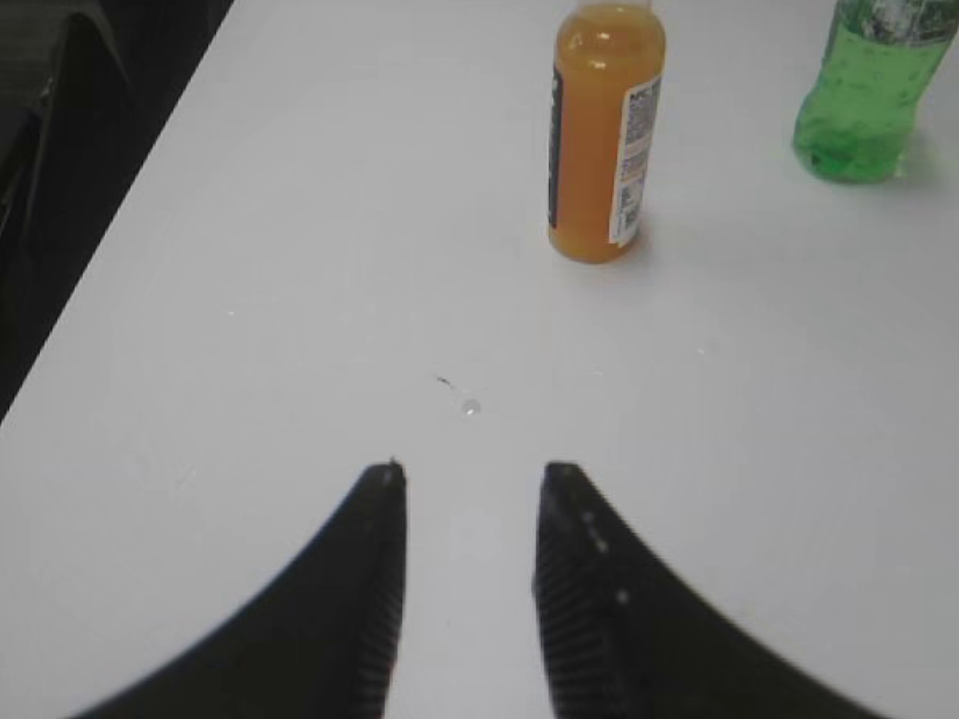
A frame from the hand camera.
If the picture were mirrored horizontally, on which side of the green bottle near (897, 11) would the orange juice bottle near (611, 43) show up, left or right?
Right
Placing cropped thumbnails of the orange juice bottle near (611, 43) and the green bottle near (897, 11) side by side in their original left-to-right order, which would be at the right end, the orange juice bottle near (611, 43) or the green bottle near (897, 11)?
The green bottle
